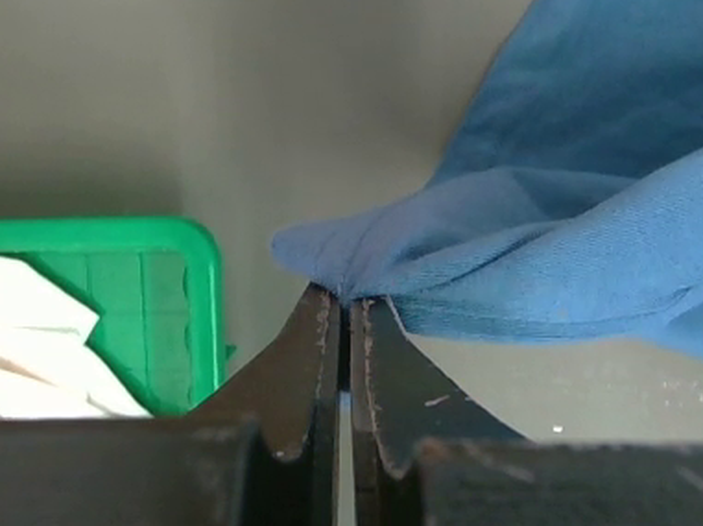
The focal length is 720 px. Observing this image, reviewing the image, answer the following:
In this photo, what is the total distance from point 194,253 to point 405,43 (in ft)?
0.43

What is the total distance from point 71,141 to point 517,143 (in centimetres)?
20.1

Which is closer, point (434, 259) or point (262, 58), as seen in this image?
point (434, 259)

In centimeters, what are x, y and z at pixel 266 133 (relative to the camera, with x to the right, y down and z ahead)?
(-3.8, -5.8, 31.8)

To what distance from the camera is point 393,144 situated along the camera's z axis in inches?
12.49

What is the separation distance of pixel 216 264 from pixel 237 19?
11.5cm

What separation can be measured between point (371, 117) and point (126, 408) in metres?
0.17

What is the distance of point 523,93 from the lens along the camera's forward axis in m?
0.31

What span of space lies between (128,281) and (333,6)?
15.5cm

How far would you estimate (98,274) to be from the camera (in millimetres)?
330

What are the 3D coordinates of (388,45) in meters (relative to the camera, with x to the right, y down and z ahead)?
(0.016, -0.096, 0.310)

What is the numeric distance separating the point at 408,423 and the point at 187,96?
0.881 feet

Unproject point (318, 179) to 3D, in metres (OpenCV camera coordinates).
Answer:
(-0.015, -0.037, 0.321)

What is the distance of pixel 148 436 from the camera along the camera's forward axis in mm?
35

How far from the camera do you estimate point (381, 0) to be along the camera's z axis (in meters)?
0.31

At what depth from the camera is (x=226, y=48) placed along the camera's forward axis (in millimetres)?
313

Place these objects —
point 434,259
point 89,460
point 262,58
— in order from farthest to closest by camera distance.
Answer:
point 262,58, point 434,259, point 89,460

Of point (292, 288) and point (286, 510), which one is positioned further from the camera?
point (292, 288)

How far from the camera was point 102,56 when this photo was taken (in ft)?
1.03

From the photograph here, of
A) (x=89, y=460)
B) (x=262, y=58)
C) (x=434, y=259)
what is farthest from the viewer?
(x=262, y=58)

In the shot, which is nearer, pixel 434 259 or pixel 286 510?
pixel 286 510

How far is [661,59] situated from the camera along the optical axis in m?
0.31

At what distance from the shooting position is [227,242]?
1.074 ft
